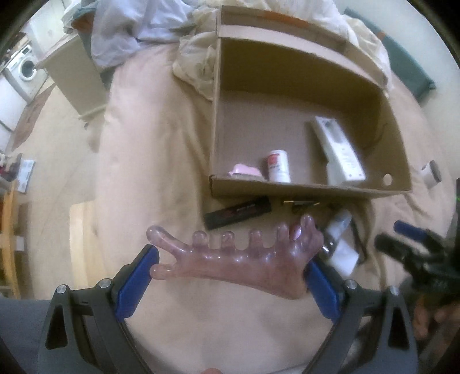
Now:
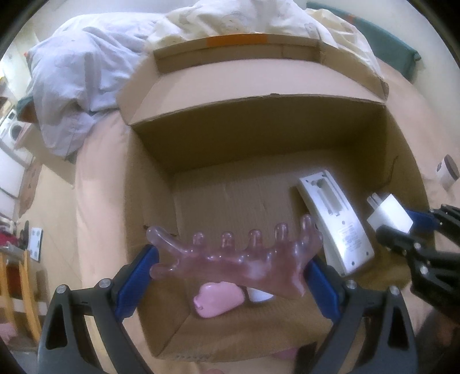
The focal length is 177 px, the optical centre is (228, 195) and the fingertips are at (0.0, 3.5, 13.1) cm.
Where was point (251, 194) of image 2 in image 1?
[278, 118]
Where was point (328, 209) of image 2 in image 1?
[334, 139]
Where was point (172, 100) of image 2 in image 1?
[247, 34]
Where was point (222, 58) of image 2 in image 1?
[271, 28]
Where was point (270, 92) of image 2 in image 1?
[310, 52]
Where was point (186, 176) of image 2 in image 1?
[231, 94]
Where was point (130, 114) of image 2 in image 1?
[218, 30]
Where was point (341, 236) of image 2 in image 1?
[342, 156]
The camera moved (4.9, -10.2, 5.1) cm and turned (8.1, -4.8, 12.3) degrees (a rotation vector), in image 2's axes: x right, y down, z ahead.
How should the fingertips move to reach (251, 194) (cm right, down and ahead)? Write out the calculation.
Match in image 1: (278, 118)
Lens distortion: too large to triangulate
Depth by eye: about 20.9 cm
Right of the camera = (x - centre x) * depth / focal length = (251 - 228) * 20.9 / 177 = 2.7 cm
Down from the camera = (y - centre y) * depth / focal length = (194 - 195) * 20.9 / 177 = -0.1 cm
From the fingertips = (right, down, depth) - fingertips = (2.7, -0.1, 20.9) - (0.0, 3.5, 13.1) = (2.7, -3.6, 7.8) cm
Between the fingers? no
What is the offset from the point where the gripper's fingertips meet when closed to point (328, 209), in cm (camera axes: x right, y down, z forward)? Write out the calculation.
Match in image 1: (334, 139)
Lens distortion: too large to triangulate
Depth by eye: about 16.8 cm
Right of the camera: about 10.8 cm
Down from the camera: about 1.5 cm
From the fingertips = (right, down, depth) - fingertips = (10.8, 1.5, 16.8) - (0.0, 3.5, 13.1) = (10.8, -2.0, 3.7) cm
Between the fingers? no
